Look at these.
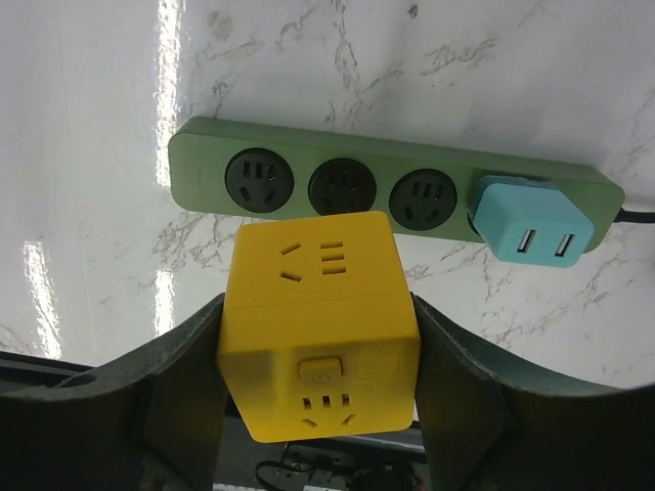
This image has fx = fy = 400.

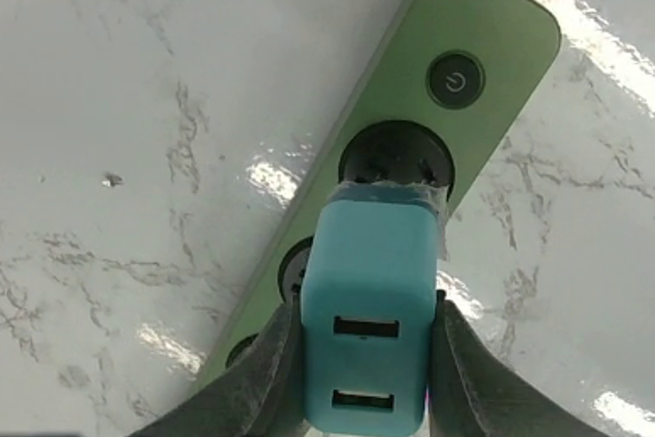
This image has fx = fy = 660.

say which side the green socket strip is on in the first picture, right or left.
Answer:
left
